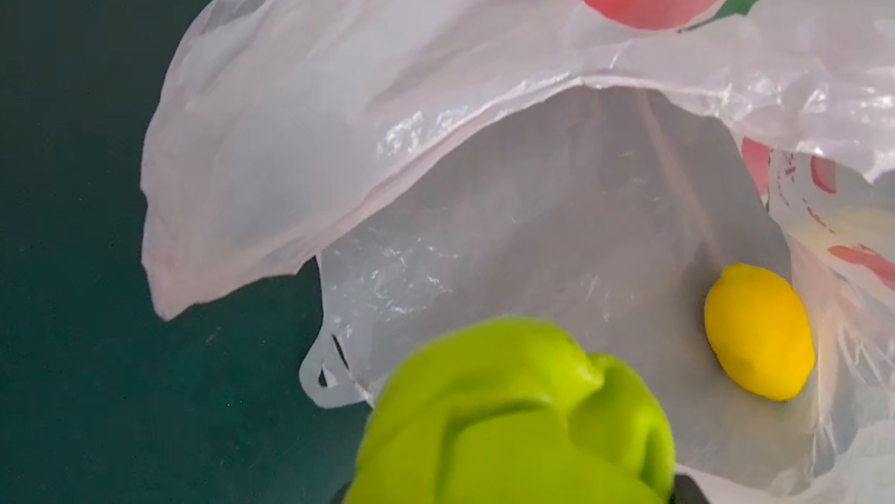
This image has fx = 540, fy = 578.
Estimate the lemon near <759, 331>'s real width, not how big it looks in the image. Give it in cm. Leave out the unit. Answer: 7
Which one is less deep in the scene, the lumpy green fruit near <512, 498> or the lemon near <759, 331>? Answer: lumpy green fruit
